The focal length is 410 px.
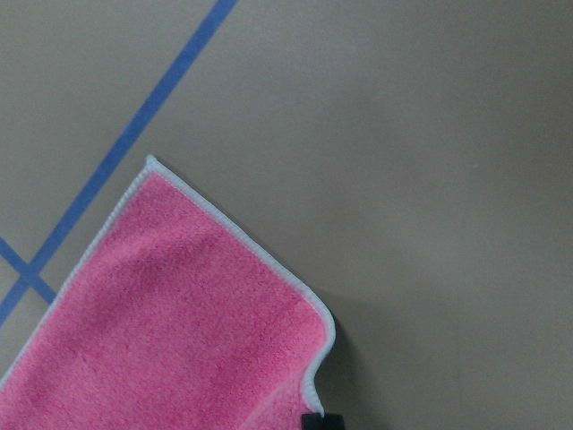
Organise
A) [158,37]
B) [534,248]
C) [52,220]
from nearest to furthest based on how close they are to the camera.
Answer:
[534,248]
[158,37]
[52,220]

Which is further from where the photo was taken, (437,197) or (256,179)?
(256,179)

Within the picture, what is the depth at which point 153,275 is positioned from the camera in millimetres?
267

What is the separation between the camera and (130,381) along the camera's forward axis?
27.3 centimetres

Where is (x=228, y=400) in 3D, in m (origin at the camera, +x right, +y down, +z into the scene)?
(-0.036, 0.117, 0.257)

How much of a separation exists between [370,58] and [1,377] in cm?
33.4

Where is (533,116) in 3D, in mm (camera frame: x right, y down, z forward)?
(129, -51, 216)

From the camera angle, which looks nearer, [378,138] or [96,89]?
[378,138]

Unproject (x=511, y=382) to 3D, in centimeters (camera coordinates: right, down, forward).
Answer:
(12.4, 9.3, 22.7)

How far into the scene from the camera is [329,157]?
0.785 feet

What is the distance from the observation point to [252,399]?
0.813 feet

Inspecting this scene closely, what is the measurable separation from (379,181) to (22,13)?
260 mm

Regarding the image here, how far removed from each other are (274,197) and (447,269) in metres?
0.106

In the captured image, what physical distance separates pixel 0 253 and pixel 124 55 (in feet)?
0.547

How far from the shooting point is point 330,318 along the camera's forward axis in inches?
9.37

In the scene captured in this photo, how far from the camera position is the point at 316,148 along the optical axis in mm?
240

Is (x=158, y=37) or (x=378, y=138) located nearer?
(x=378, y=138)

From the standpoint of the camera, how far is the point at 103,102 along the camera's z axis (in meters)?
0.267

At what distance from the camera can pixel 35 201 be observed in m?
0.283

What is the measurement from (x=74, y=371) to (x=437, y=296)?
245mm

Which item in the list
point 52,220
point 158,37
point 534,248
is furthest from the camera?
point 52,220

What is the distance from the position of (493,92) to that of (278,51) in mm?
121

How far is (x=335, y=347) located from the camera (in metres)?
0.246
